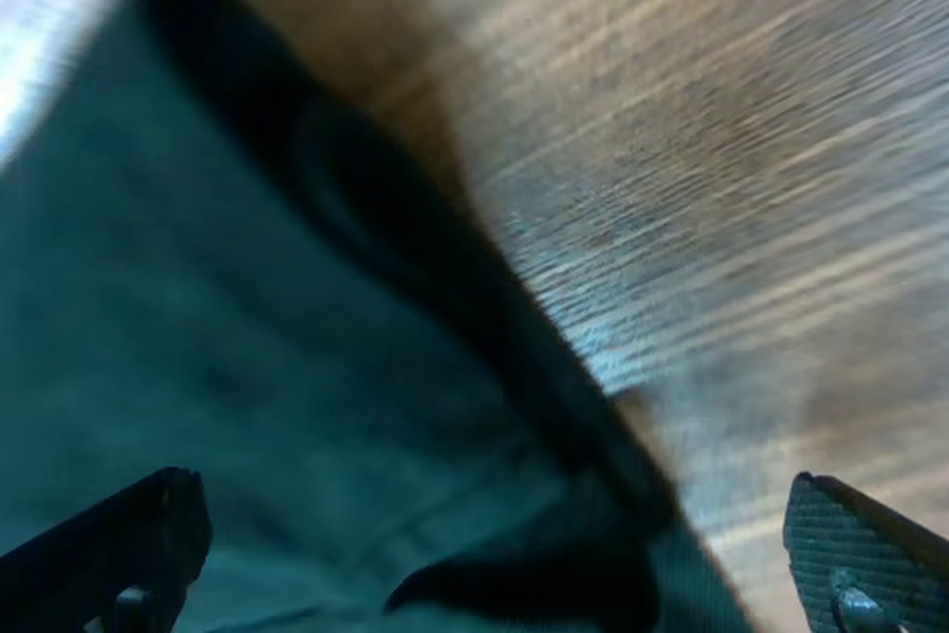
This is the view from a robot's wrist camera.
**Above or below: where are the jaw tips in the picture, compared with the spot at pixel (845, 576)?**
above

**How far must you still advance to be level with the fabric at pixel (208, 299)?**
about 2.7 cm

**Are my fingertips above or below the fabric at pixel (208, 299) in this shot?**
below

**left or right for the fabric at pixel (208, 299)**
left

